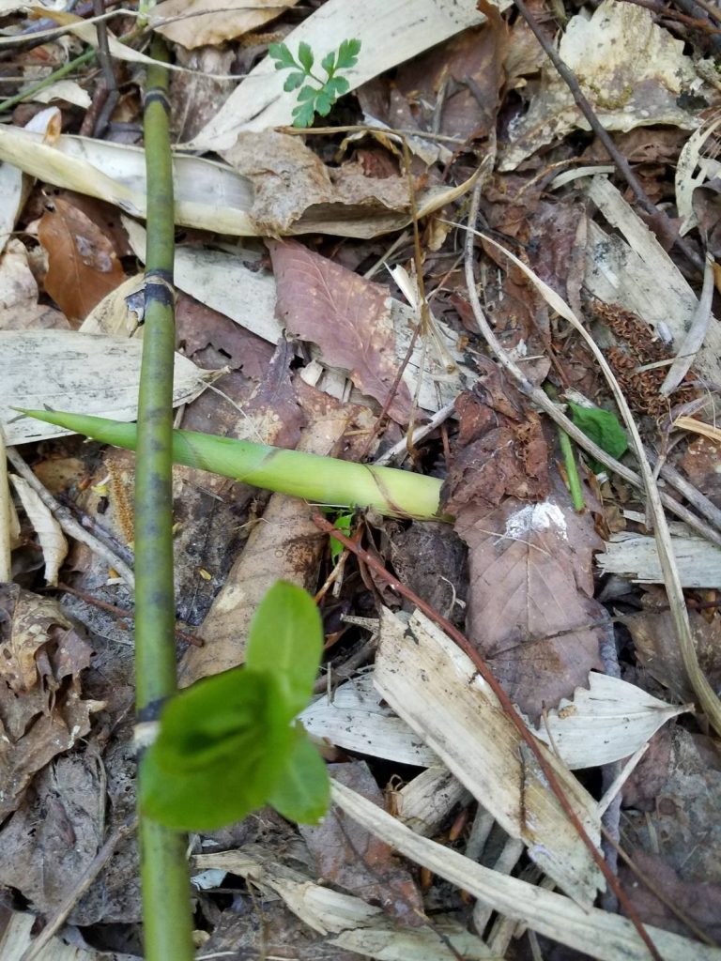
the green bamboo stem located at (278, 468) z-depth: 252 millimeters.
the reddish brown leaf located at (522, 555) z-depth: 241 millimeters.
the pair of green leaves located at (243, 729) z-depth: 177 millimeters.
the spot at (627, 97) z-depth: 289 millimeters.
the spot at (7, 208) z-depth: 312 millimeters.
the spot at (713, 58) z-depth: 288 millimeters.
